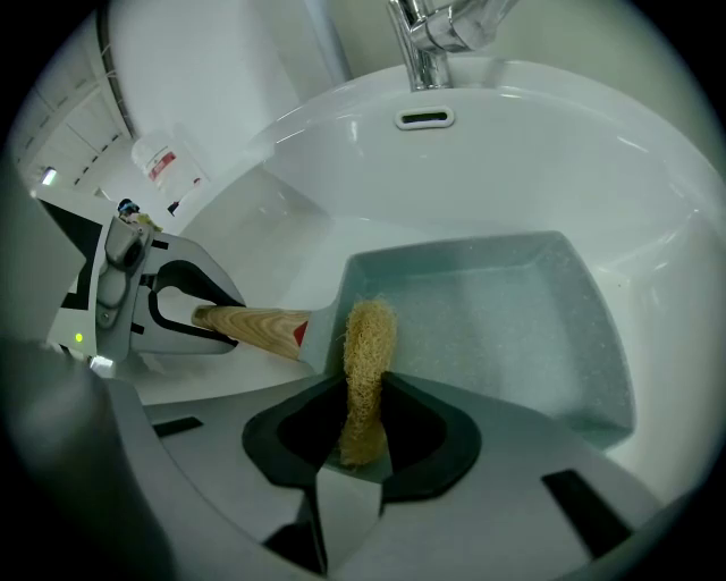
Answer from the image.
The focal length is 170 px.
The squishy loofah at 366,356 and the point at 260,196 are 31.7 cm apart.
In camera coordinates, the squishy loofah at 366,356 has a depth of 10.0 cm.
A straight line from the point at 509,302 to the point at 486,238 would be 5.5 cm long.
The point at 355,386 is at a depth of 9.5 cm.
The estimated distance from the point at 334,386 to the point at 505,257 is 16.1 cm.
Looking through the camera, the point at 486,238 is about 11.8 cm away.
